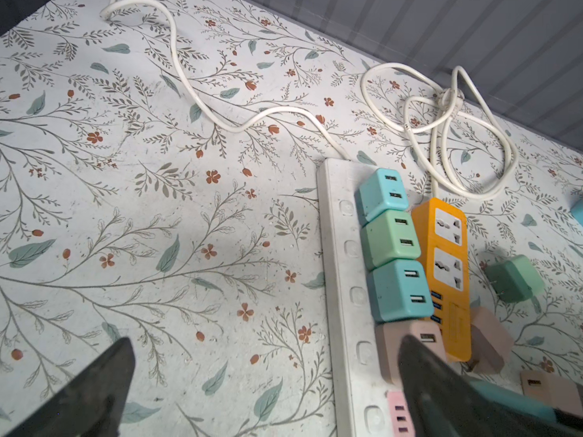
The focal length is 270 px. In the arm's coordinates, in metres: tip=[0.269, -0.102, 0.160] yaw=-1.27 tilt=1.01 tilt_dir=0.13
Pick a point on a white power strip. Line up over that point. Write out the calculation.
White power strip: at (364, 418)
Spot straight below the gripper: (220, 355)
Gap right in the picture ≈ 0.108 m
Gap up in the picture ≈ -0.040 m
Picture right, in the arm's axes = (cos(yaw), sin(yaw)) = (cos(-1.27), sin(-1.27)) = (0.296, -0.955)
Picture up, in the arm's axes = (-sin(yaw), cos(yaw)) = (0.955, 0.296)
Move = gap right · picture right + gap up · picture up = 0.108 · (0.296, -0.955) + (-0.040) · (0.955, 0.296) = (-0.006, -0.115) m
Goal = tip + move = (0.269, -0.102) + (-0.006, -0.115) = (0.263, -0.217) m
Length of the move = √((-0.006)² + (-0.115)²) = 0.115 m
Lined up already (within 0.02 m)? 0.115 ≥ 0.02, so no
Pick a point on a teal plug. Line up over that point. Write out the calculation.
Teal plug: at (398, 284)
Spot straight below the gripper: (220, 355)
Gap right in the picture ≈ 0.128 m
Gap up in the picture ≈ 0.044 m
Picture right, in the arm's axes = (cos(yaw), sin(yaw)) = (cos(-1.27), sin(-1.27)) = (0.296, -0.955)
Picture up, in the arm's axes = (-sin(yaw), cos(yaw)) = (0.955, 0.296)
Move = gap right · picture right + gap up · picture up = 0.128 · (0.296, -0.955) + 0.044 · (0.955, 0.296) = (0.080, -0.109) m
Goal = tip + move = (0.269, -0.102) + (0.080, -0.109) = (0.349, -0.211) m
Length of the move = √(0.080² + (-0.109)²) = 0.135 m
Lined up already (within 0.02 m)? 0.135 ≥ 0.02, so no
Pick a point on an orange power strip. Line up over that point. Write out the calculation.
Orange power strip: at (437, 218)
Spot straight below the gripper: (220, 355)
Gap right in the picture ≈ 0.233 m
Gap up in the picture ≈ 0.127 m
Picture right, in the arm's axes = (cos(yaw), sin(yaw)) = (cos(-1.27), sin(-1.27)) = (0.296, -0.955)
Picture up, in the arm's axes = (-sin(yaw), cos(yaw)) = (0.955, 0.296)
Move = gap right · picture right + gap up · picture up = 0.233 · (0.296, -0.955) + 0.127 · (0.955, 0.296) = (0.190, -0.185) m
Goal = tip + move = (0.269, -0.102) + (0.190, -0.185) = (0.459, -0.287) m
Length of the move = √(0.190² + (-0.185)²) = 0.265 m
Lined up already (within 0.02 m)? 0.265 ≥ 0.02, so no
